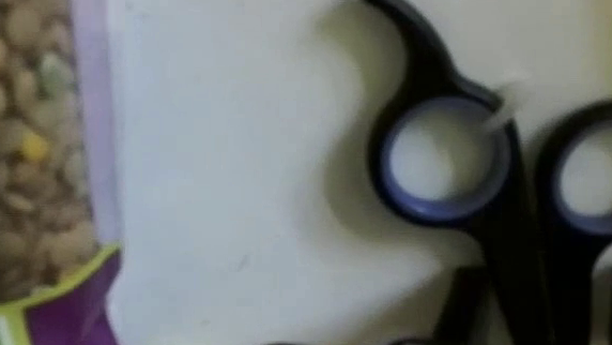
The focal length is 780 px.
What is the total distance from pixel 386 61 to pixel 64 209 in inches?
2.32

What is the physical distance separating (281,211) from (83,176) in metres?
0.044

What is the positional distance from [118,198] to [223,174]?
25 mm

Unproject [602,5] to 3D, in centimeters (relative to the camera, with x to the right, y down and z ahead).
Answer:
(5.2, -2.9, 13.4)

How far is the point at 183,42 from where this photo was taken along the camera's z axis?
138mm

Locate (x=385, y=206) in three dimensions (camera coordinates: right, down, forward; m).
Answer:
(0.015, 0.006, 0.146)

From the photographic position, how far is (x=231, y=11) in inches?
5.36

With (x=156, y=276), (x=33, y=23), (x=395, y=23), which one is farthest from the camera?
(x=156, y=276)

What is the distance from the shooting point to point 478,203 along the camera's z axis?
0.147 metres

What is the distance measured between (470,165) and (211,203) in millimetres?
50

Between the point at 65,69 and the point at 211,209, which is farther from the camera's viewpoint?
the point at 211,209

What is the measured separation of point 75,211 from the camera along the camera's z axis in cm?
11.8

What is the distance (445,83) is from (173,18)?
47 mm

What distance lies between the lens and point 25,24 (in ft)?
0.337

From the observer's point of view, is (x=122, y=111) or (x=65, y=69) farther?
(x=122, y=111)

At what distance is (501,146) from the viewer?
5.69 inches

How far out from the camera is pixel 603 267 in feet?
0.517

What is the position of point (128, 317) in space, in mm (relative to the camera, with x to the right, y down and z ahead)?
(-35, 29, 162)

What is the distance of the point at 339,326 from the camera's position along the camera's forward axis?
6.40 inches

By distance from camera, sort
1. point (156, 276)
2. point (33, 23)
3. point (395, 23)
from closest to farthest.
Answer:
point (33, 23), point (395, 23), point (156, 276)

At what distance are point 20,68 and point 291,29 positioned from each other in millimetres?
48

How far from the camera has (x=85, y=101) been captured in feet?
0.379
